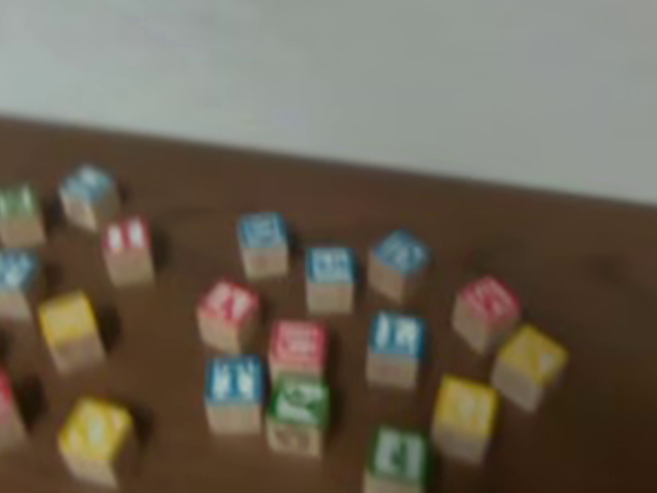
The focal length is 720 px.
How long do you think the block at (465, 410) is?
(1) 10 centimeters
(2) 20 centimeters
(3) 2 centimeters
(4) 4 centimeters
(4) 4 centimeters
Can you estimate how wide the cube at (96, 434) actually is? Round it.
4 centimeters.
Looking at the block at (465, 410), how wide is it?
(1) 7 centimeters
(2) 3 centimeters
(2) 3 centimeters
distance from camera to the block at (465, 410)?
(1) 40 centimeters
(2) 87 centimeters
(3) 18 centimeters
(1) 40 centimeters
